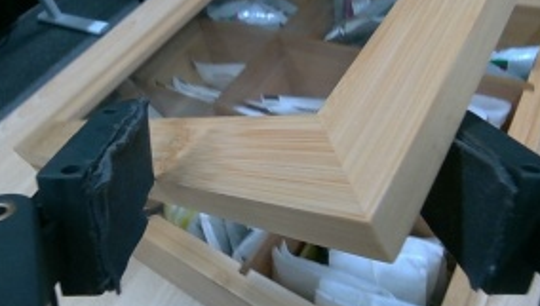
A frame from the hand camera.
Input: Tell me if point <432, 101> is farther away than point <40, 153>.
Output: No
Input: Is point <440, 86> at a shallower depth than point <153, 289>?
Output: Yes
Input: How far is point <289, 168> from me, looking through this camera? Round it.
Output: 9 centimetres from the camera.
Input: If you stretched a string from point <326, 50> straight to point <153, 289>, how long would it be? Round it.
Output: ~18 centimetres
Input: Tell me the distance from the camera to point <400, 278>. Round it.
Output: Looks like 17 centimetres.
Input: Could you estimate how far point <326, 50> is from the camera? Round it.
Output: It's 25 centimetres away.
Input: Distance between point <40, 153> and point <289, 168> please
Round it.
Output: Best guess: 18 centimetres.
